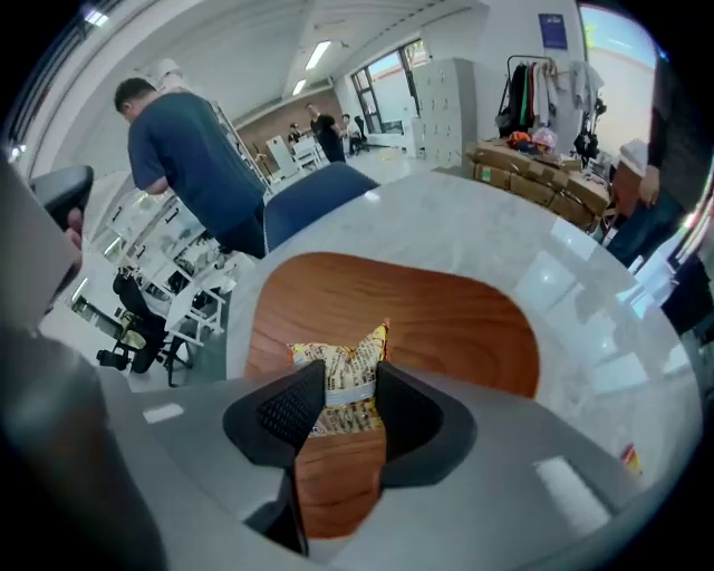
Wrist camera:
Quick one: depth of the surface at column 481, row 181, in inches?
50.6

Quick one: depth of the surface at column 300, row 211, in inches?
17.0

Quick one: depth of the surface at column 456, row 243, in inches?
10.0

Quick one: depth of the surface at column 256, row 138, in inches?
158.4

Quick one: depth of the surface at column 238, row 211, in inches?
28.6

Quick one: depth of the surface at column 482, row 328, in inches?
6.7

